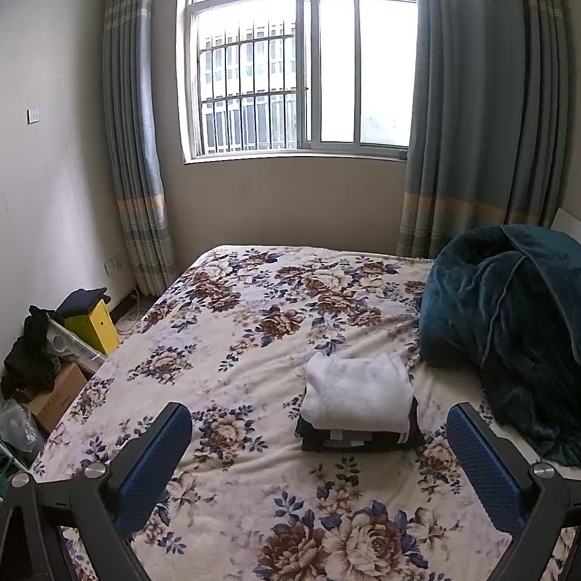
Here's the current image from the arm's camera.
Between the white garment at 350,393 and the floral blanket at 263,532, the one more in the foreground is the floral blanket.
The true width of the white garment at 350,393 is 24.1 cm.
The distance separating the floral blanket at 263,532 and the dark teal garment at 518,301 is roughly 96.1 cm.
